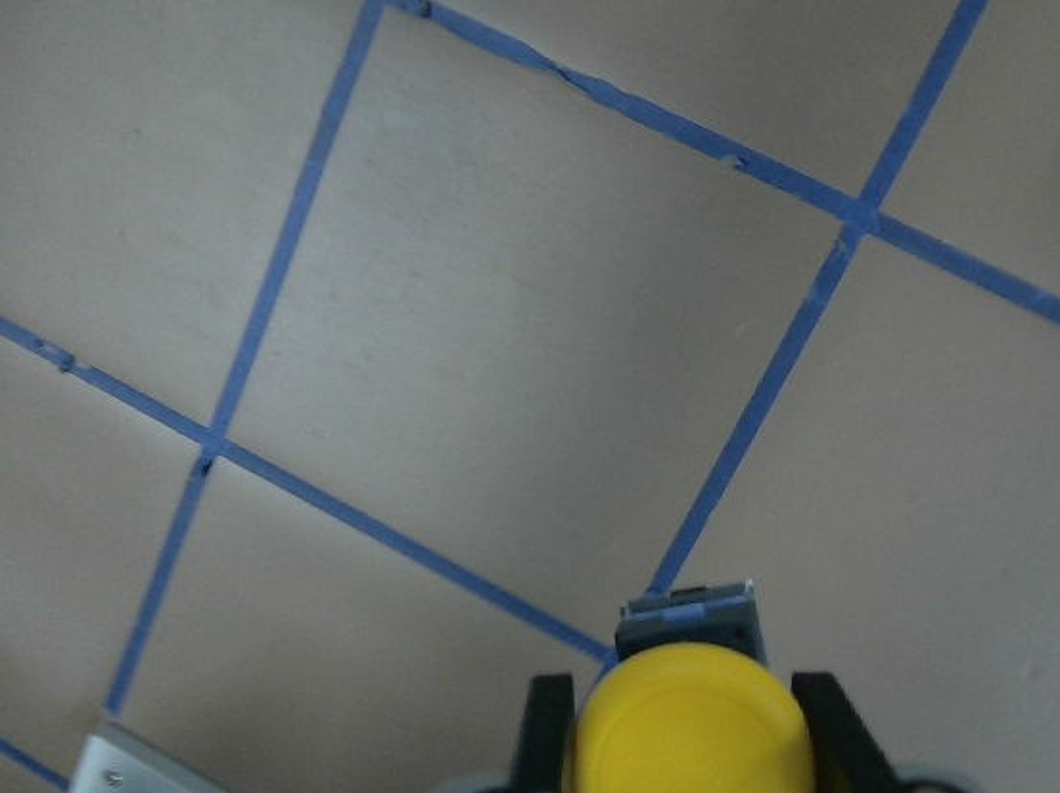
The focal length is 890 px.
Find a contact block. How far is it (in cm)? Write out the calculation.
Location: (685, 619)
Edges: (618, 622), (760, 622)
Apparent span = 760 - 618 = 142 px
Actual span ≈ 3.1 cm
Depth = focal length * actual span / apparent span = 890 * 3.1 / 142 = 19.4 cm
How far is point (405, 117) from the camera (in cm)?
41.0
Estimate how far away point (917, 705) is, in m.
0.417
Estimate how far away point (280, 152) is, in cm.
42.5
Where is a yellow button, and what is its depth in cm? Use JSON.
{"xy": [692, 763], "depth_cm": 13.9}
